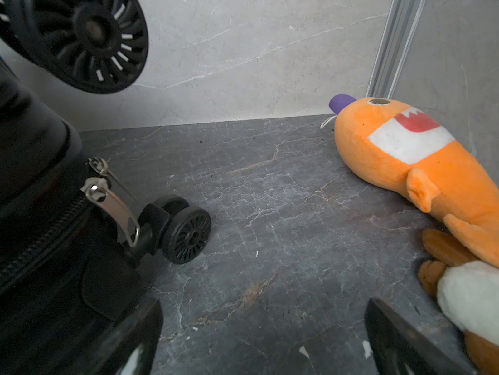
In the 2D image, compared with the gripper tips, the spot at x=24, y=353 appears lower.
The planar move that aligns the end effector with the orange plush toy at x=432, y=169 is 6 in right and 0 in up.
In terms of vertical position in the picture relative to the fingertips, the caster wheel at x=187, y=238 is further up.
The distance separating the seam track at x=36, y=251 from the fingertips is 4 in.
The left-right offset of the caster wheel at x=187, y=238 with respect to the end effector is 3 in left.
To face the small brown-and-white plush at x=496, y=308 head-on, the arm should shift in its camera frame down.
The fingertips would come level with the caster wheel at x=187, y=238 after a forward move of 3 in.
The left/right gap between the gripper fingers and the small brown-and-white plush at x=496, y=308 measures 6 in right.
